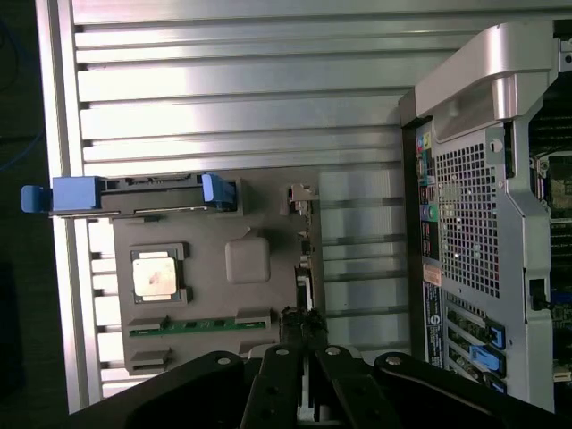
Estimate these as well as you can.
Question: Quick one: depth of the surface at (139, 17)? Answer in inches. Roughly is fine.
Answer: 15 inches

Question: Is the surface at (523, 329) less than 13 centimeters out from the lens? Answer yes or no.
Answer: no

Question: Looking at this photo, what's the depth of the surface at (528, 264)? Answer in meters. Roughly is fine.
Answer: 0.22 meters

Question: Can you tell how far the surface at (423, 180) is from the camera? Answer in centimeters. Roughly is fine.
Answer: 35 centimeters

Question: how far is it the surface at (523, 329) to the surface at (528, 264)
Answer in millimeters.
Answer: 42 millimeters

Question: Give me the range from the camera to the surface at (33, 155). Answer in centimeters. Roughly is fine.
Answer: 125 centimeters

